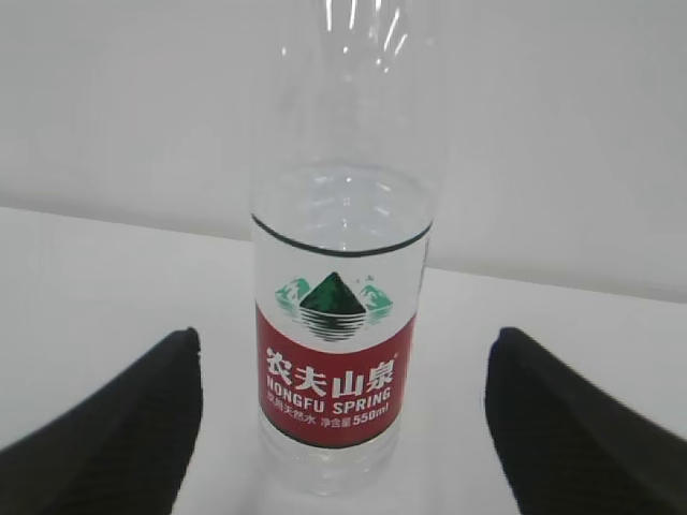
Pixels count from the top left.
camera range to the bottle: 17.0 centimeters
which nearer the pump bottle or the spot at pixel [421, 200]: can't see any pump bottle
